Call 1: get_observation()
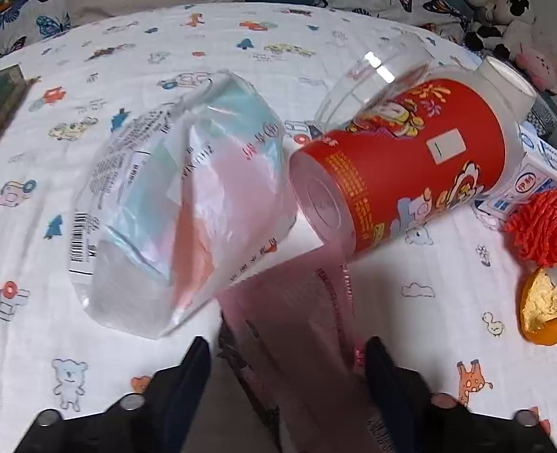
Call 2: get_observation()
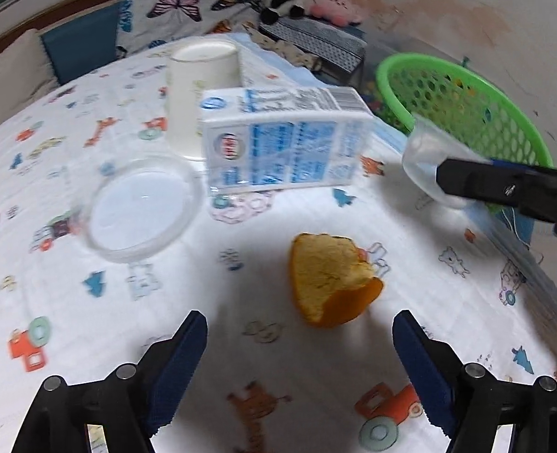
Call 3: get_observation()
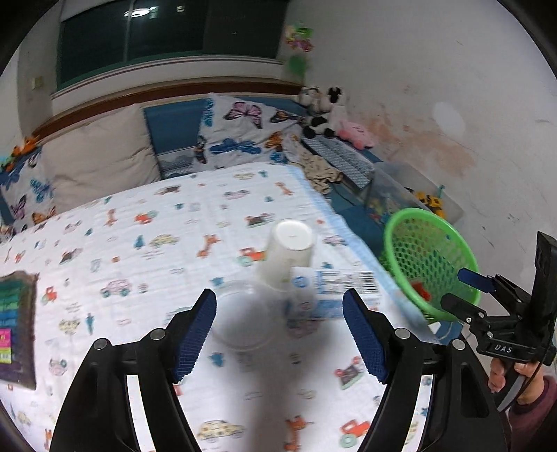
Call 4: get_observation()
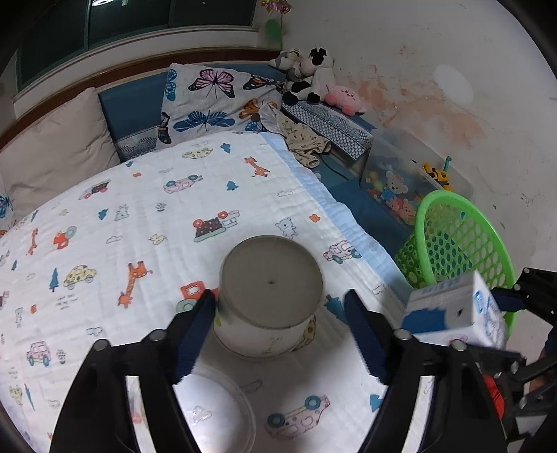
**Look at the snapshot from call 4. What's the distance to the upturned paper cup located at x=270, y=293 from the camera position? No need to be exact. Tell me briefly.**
0.10m from the camera.

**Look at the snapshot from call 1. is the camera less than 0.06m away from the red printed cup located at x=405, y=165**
no

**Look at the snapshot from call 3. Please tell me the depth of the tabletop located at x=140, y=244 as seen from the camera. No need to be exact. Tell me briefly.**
It's 0.30m away.

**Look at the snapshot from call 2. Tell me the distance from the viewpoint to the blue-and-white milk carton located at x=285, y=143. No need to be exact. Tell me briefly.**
Looks like 0.17m.

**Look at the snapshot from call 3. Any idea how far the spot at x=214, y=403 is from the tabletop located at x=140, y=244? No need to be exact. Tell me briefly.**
Close to 0.27m.

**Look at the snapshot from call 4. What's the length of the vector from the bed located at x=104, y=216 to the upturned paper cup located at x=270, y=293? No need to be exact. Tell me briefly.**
Just about 0.24m.

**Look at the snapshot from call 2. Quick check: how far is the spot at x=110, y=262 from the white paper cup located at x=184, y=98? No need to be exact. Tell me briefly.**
Approximately 0.12m.

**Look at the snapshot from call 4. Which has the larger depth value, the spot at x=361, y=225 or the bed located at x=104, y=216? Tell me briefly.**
The spot at x=361, y=225 sits farther back.

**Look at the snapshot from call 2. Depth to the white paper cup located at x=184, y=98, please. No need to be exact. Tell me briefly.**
0.18m.

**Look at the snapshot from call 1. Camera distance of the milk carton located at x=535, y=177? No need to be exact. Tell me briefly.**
0.15m or so.

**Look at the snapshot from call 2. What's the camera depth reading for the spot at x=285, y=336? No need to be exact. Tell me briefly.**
Its depth is about 0.14m.

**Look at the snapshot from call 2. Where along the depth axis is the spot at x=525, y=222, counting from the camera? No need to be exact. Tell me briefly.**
Depth: 0.65m.

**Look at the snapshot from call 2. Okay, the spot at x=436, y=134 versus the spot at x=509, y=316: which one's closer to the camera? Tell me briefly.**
I'd say the spot at x=436, y=134.

